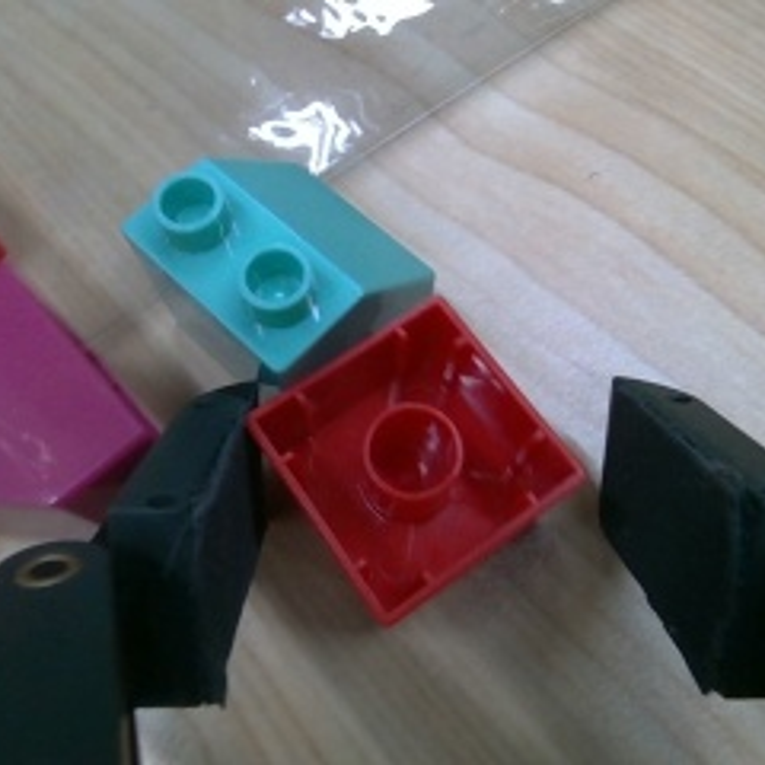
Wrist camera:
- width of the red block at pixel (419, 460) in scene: 1.1 inches
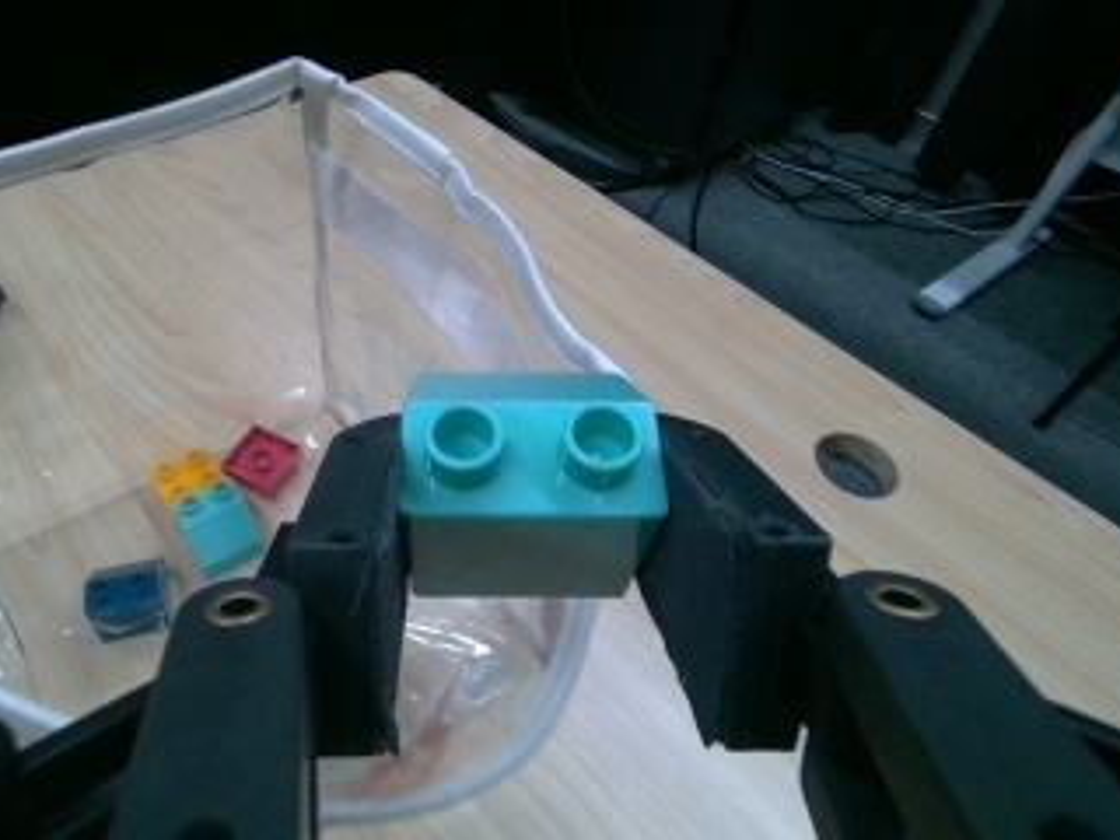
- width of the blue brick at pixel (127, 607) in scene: 1.3 inches
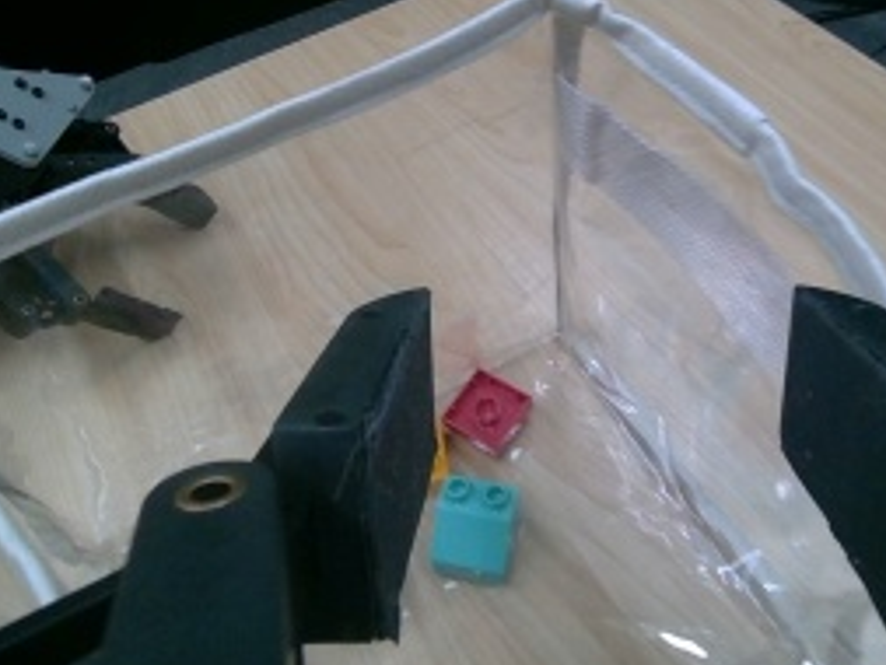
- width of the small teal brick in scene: 1.3 inches
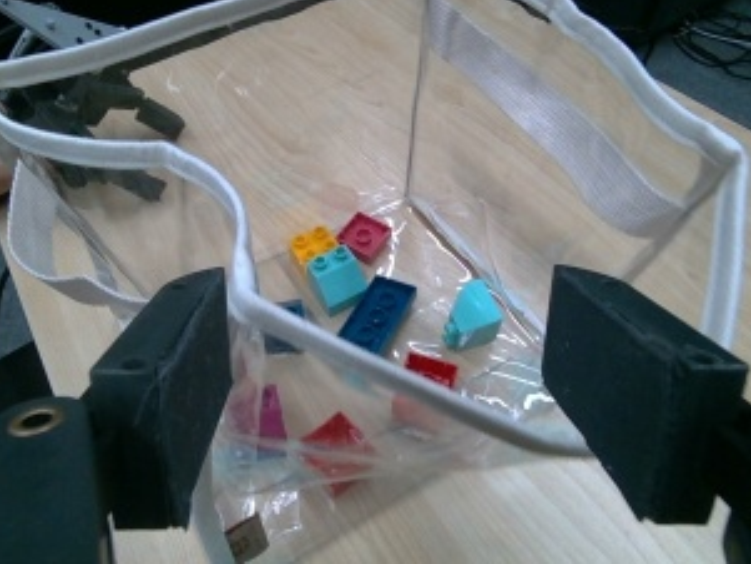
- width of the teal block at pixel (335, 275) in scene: 1.4 inches
